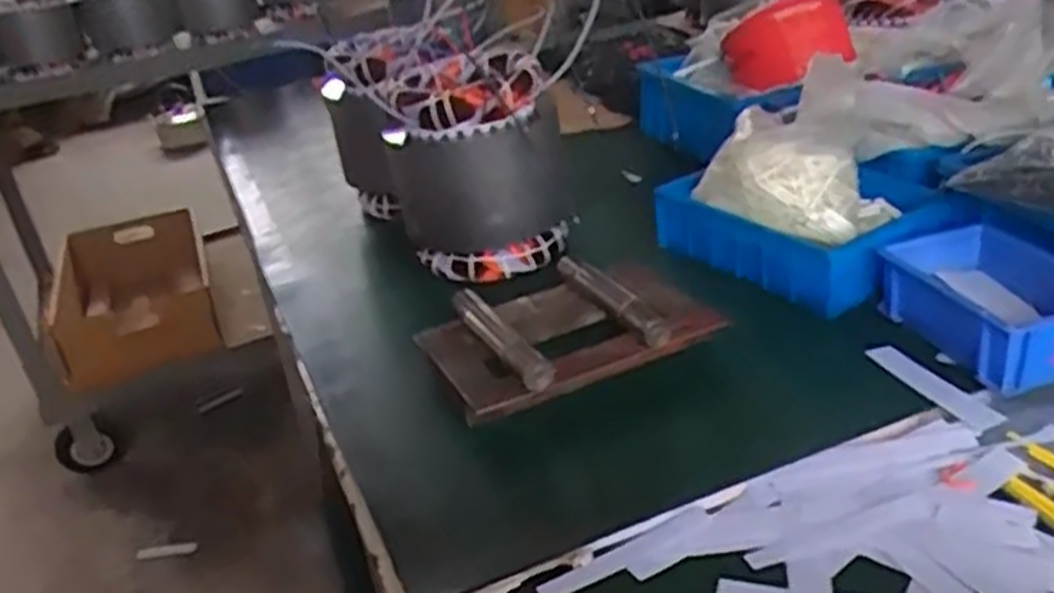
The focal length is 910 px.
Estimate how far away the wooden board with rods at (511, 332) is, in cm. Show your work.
Endpoints: (464, 411), (721, 314)
Physical span ≈ 20.2 cm
Apparent span = √((721 - 464)² + (411 - 314)²) = 275 px
Distance from the camera = focal length · physical span / apparent span = 910 · 20.2 / 275 = 66.8 cm
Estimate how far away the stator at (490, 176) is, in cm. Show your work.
Endpoints: (459, 125), (499, 282)
Physical span ≈ 15.2 cm
Apparent span = √((499 - 459)² + (282 - 125)²) = 162 px
Distance from the camera = focal length · physical span / apparent span = 910 · 15.2 / 162 = 85.4 cm
